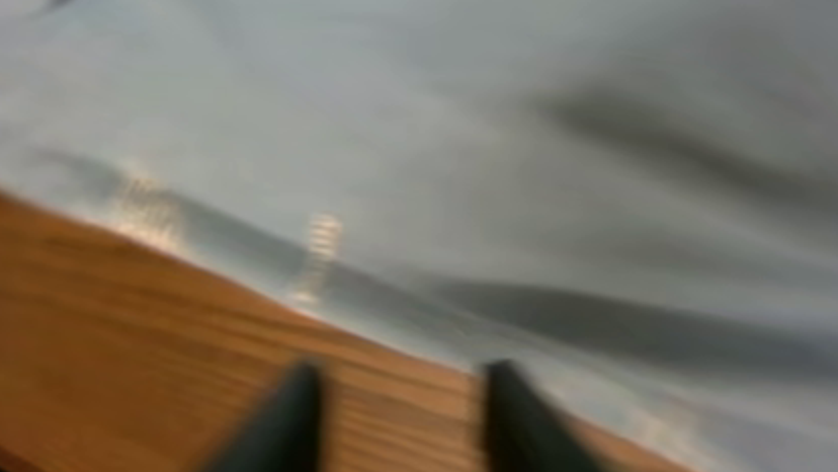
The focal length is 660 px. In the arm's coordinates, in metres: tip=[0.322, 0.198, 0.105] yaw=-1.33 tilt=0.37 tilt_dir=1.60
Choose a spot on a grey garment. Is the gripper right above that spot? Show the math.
Grey garment: at (557, 73)
Spot straight below the gripper: (540, 148)
Offset right in the picture ≈ 0.003 m
Offset up in the picture ≈ 0.023 m
Picture right, in the arm's axes = (cos(yaw), sin(yaw)) = (cos(-1.33), sin(-1.33)) = (0.238, -0.971)
Picture up, in the arm's axes = (-sin(yaw), cos(yaw)) = (0.971, 0.238)
Move = offset right × picture right + offset up × picture up = 0.003 × (0.238, -0.971) + 0.023 × (0.971, 0.238) = (0.023, 0.003) m
Goal = tip + move = (0.322, 0.198) + (0.023, 0.003) = (0.345, 0.201) m
Length of the move = √(0.023² + 0.003²) = 0.023 m
Lined up (within 0.02 m)? 0.023 ≥ 0.02, so no
